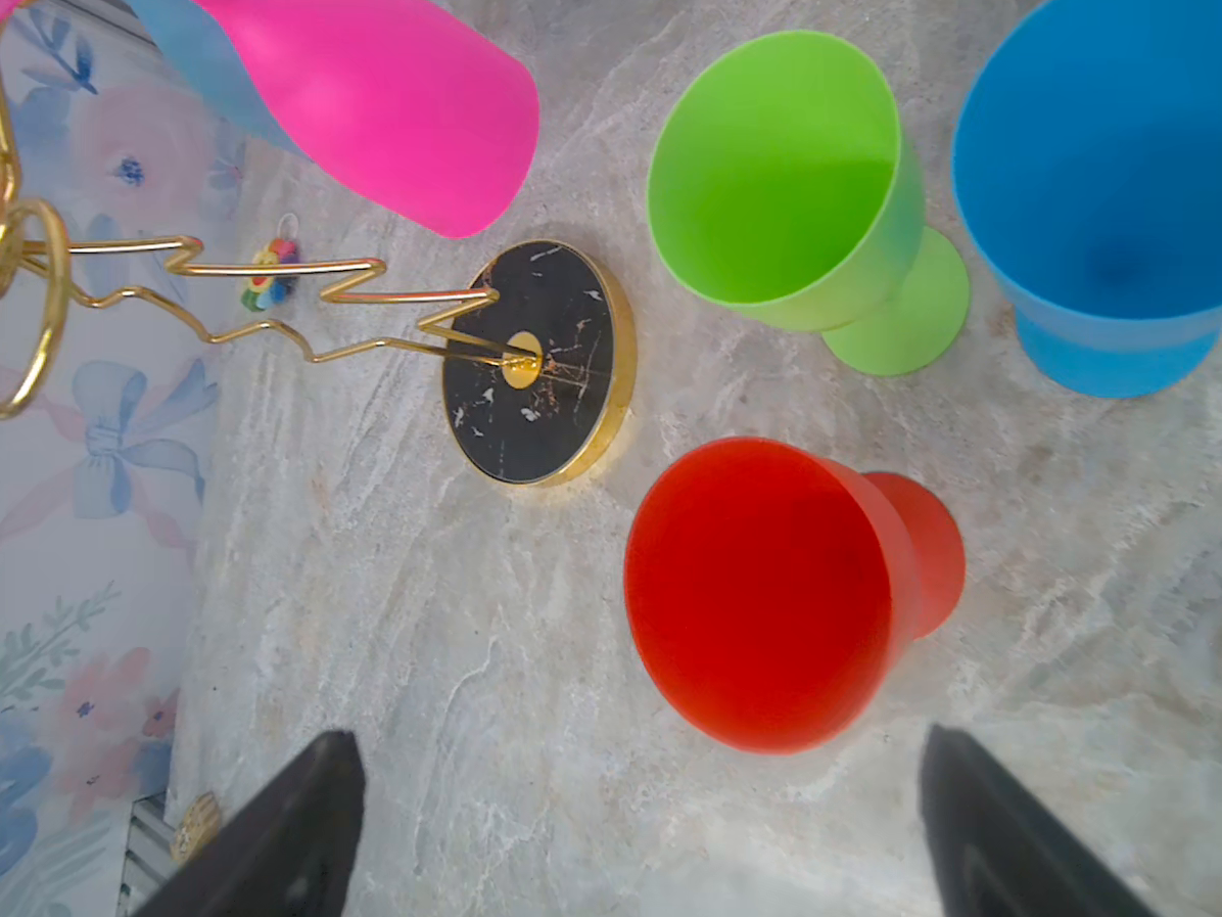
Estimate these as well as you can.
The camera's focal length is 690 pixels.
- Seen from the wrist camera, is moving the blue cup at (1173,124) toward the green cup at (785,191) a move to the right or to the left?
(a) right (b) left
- b
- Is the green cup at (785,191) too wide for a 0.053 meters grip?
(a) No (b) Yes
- b
